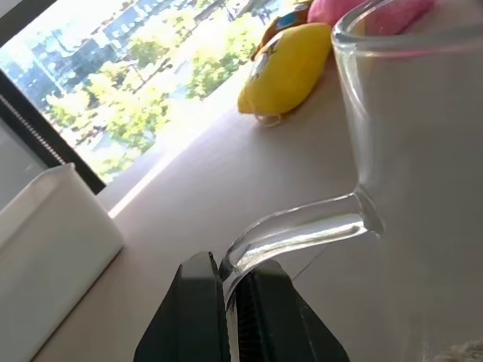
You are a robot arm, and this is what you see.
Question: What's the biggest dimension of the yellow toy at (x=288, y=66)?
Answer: 3.6 inches.

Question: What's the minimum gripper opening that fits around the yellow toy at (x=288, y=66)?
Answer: 2.3 inches.

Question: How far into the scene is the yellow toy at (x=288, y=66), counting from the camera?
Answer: 14.2 inches.

